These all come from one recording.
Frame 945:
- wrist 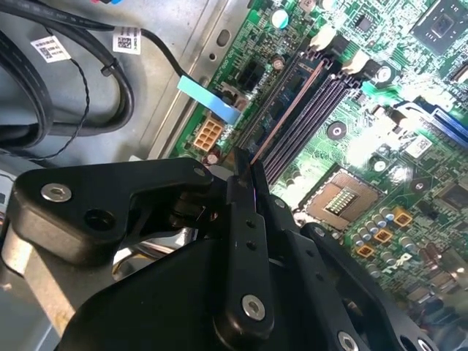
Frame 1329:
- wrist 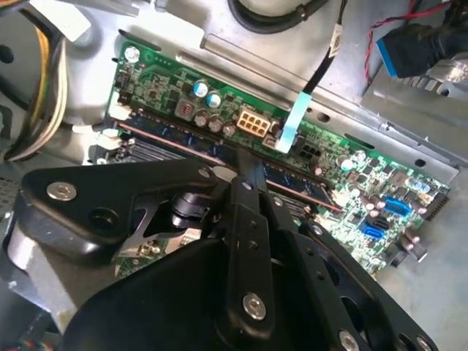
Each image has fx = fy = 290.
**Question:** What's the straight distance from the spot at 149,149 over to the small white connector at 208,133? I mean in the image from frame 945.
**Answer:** Around 5.5 cm, point to point.

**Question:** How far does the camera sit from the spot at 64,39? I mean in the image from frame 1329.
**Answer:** 16.3 cm, roughly.

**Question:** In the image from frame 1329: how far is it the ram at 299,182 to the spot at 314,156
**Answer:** Roughly 2.0 cm.

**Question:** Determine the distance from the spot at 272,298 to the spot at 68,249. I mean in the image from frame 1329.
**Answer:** About 4.8 cm, straight-line.

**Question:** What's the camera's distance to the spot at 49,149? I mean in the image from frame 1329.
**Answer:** The spot at 49,149 sits about 19.7 cm away.

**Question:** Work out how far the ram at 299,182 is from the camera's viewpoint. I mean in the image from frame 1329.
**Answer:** 19.1 cm or so.

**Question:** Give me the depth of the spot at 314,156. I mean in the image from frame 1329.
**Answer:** That's 18.4 cm.

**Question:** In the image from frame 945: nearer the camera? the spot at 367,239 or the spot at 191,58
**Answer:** Closer: the spot at 191,58

